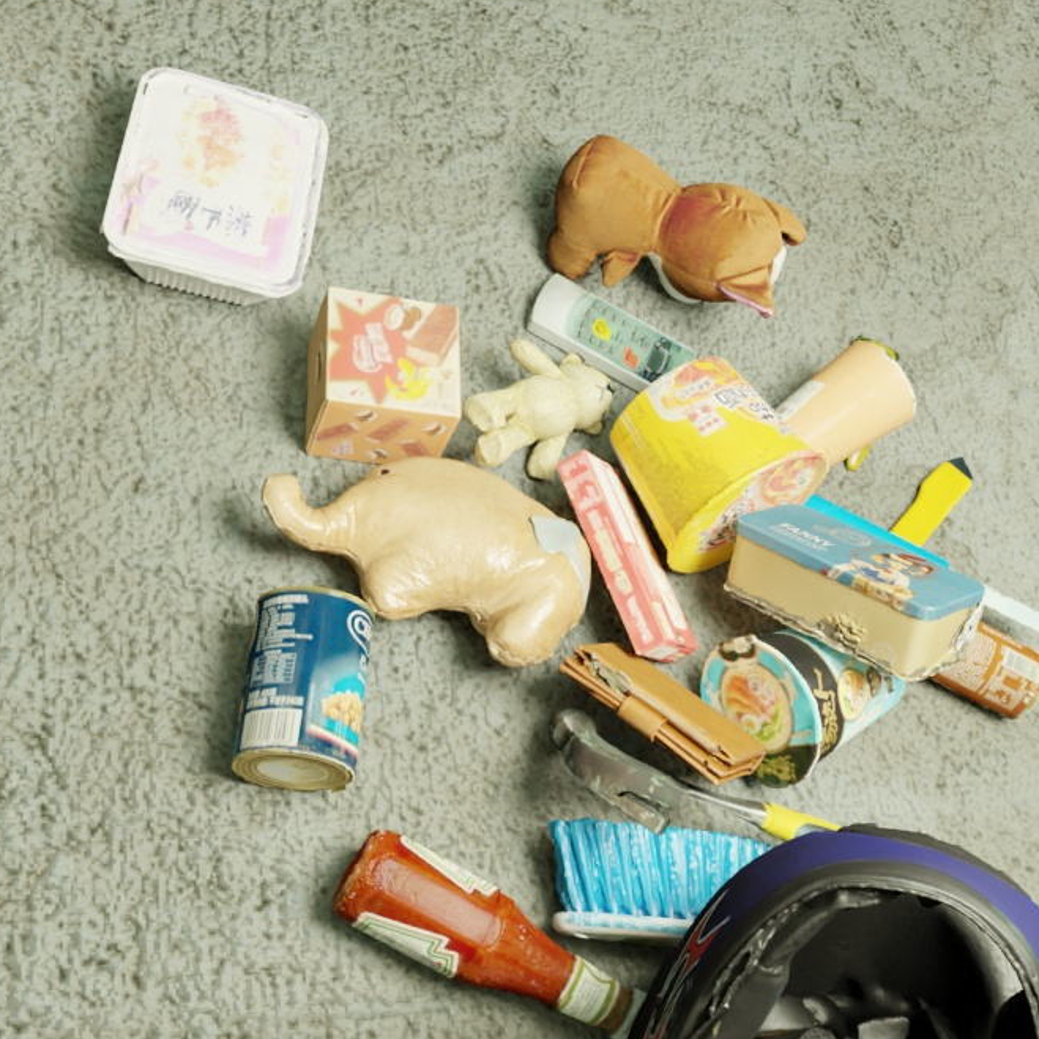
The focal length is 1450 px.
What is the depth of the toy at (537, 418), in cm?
104.6
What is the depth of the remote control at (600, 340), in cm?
114.6
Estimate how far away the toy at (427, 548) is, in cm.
97.4
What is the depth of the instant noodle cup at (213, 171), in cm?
104.0
